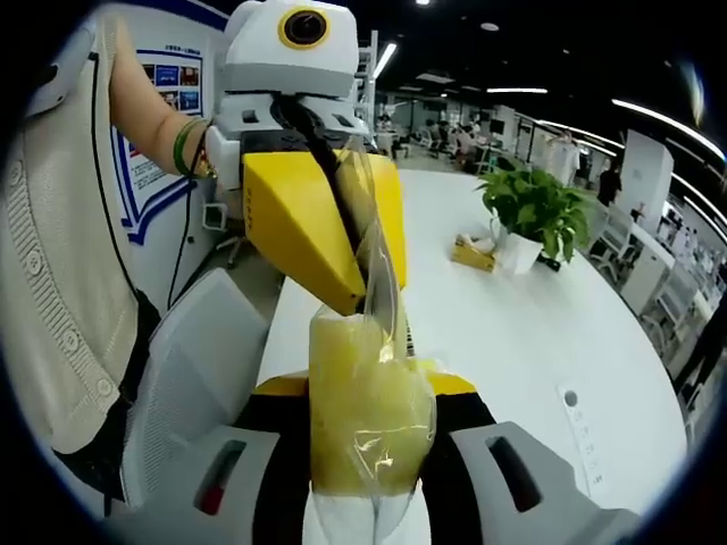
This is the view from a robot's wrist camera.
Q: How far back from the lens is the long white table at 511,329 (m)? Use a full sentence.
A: Along the camera's viewing axis, the long white table at 511,329 is 0.461 m out.
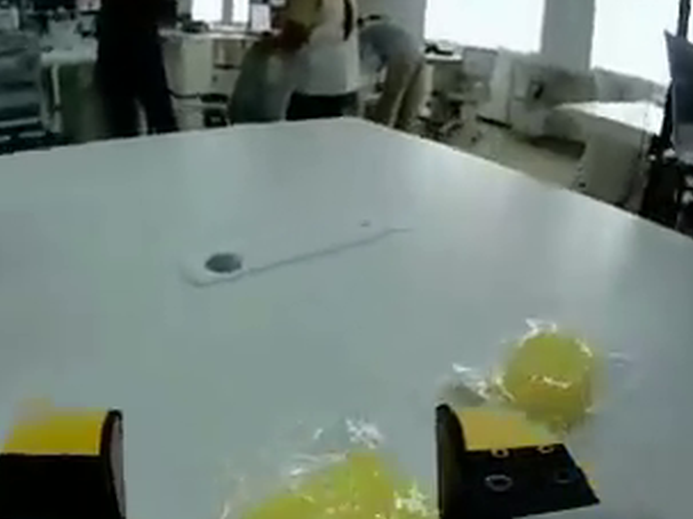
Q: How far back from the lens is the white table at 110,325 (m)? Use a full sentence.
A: Along the camera's viewing axis, the white table at 110,325 is 0.401 m out.
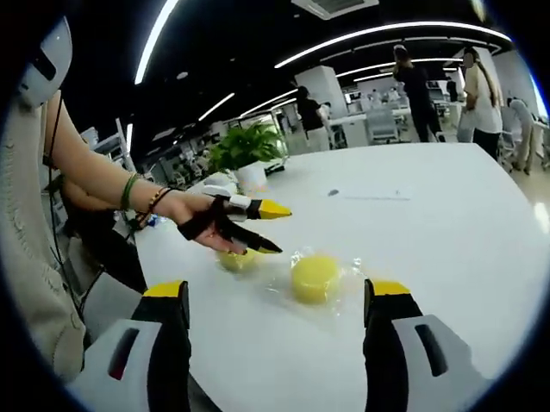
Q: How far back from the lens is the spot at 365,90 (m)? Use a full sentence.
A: Along the camera's viewing axis, the spot at 365,90 is 4.437 m out.
